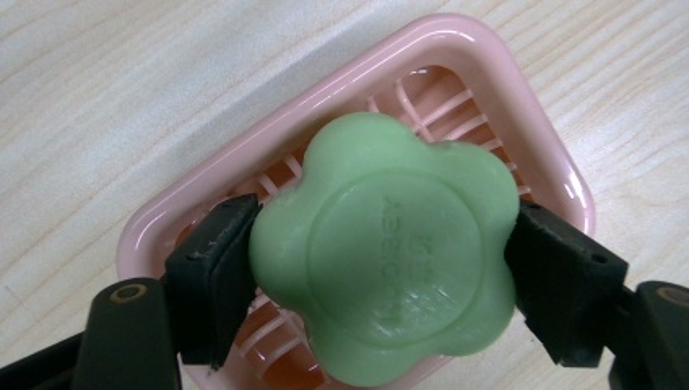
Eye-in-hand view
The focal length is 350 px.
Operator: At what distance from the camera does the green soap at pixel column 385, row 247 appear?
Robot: In this image, the depth of the green soap at pixel column 385, row 247 is roughly 74 millimetres.
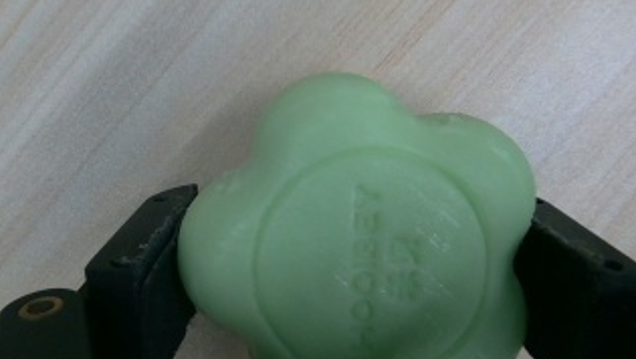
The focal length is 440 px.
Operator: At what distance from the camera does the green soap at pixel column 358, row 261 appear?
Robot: In this image, the depth of the green soap at pixel column 358, row 261 is roughly 68 millimetres.
